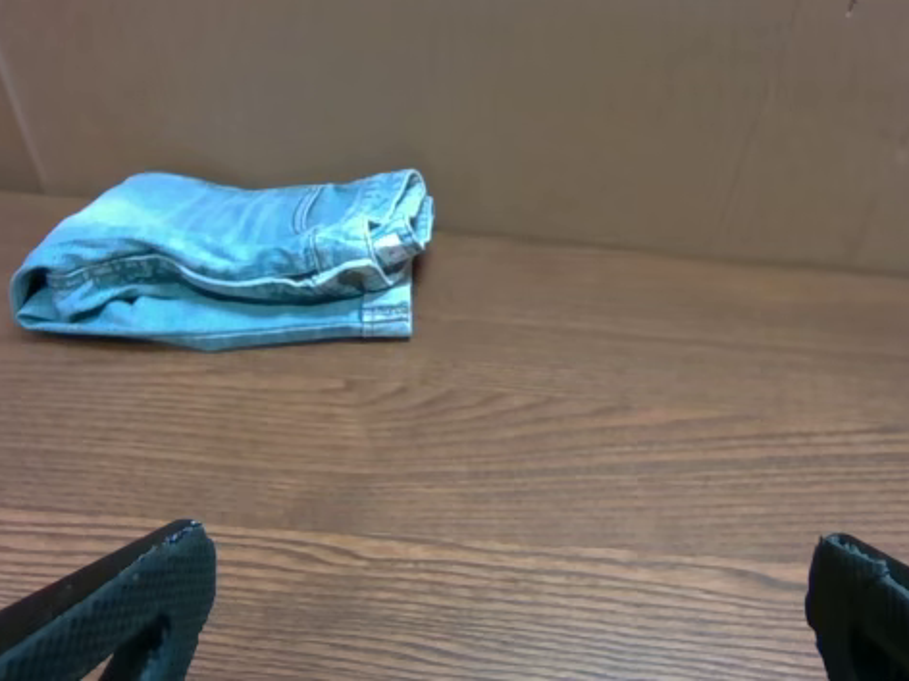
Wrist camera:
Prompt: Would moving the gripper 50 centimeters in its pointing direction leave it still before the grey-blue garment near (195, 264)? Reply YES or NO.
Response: NO.

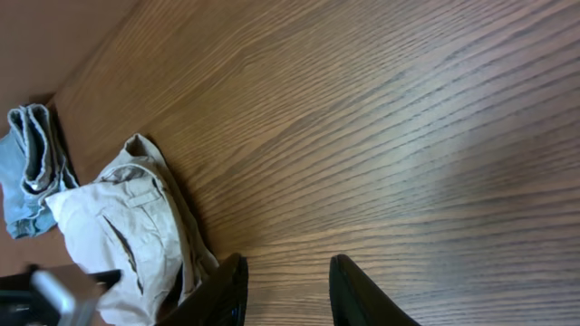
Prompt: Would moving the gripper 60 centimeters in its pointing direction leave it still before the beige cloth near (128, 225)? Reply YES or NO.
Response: NO.

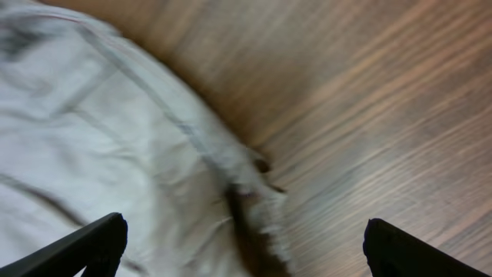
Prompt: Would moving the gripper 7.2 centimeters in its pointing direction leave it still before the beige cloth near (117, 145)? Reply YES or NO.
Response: YES.

